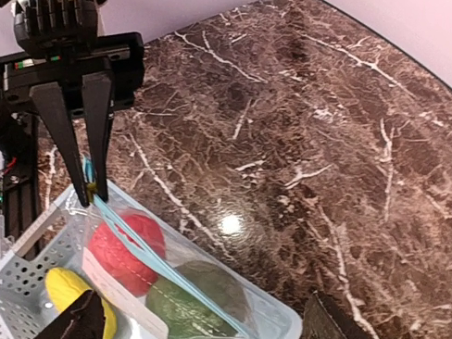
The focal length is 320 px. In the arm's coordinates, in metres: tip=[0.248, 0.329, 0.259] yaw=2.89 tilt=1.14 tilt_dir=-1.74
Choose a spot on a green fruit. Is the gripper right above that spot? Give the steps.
Green fruit: at (198, 332)
Where the gripper would land: (233, 336)
Offset right in the image: about -0.020 m
Offset up in the image: about 0.002 m
Image right, in the arm's axes = (cos(yaw), sin(yaw)) = (cos(2.89), sin(2.89)) = (-0.969, 0.249)
Image up, in the arm's axes = (-sin(yaw), cos(yaw)) = (-0.249, -0.969)
Move = offset right * image right + offset up * image up = -0.020 * (-0.969, 0.249) + 0.002 * (-0.249, -0.969) = (0.019, -0.007) m
Goal = tip + move = (0.248, 0.329) + (0.019, -0.007) = (0.267, 0.322) m
Length of the move = sqrt(0.019^2 + (-0.007)^2) = 0.02025 m
Lined up (within 0.02 m)? 0.02025 >= 0.02, so no
